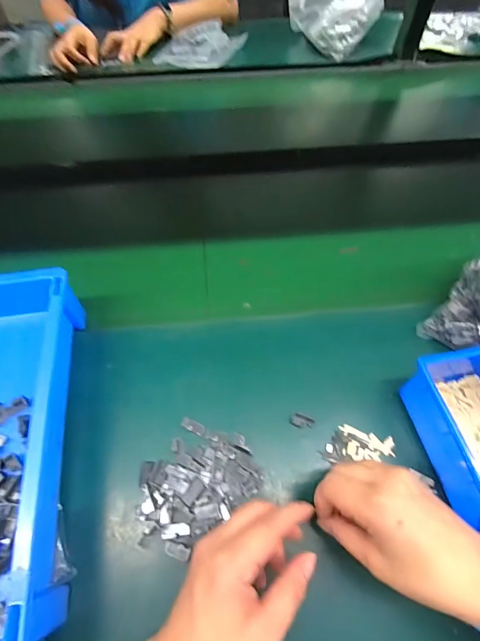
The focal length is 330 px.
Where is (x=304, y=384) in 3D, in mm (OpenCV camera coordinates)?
(69, 69, 355)

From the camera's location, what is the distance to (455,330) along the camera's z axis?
34.6 cm

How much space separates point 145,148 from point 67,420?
0.999 m

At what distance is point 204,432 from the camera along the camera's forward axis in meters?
0.316

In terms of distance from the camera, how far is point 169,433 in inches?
12.36

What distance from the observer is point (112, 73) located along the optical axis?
0.763 meters

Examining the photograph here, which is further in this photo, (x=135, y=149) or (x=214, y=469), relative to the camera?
(x=135, y=149)

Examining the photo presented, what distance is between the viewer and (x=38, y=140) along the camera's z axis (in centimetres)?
86.7

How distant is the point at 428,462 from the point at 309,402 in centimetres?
11.8

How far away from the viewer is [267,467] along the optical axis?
0.308 metres

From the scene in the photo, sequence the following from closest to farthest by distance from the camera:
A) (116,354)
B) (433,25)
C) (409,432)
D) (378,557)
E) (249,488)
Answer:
(378,557), (249,488), (409,432), (116,354), (433,25)

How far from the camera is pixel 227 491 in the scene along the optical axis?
0.290 metres

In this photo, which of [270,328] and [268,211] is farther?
[268,211]

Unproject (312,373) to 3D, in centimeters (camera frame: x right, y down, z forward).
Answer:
(7.8, 5.7, 35.8)

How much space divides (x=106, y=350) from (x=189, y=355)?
0.090 m

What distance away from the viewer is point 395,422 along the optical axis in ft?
1.074

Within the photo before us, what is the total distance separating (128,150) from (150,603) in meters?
1.123

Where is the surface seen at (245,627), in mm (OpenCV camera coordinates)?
(3, 175, 189)

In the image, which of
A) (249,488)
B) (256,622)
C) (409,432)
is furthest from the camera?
(409,432)

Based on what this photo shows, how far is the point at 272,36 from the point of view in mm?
856

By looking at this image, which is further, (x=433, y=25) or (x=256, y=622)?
(x=433, y=25)

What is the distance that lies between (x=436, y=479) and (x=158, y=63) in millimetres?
928

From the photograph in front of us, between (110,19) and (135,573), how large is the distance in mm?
1232
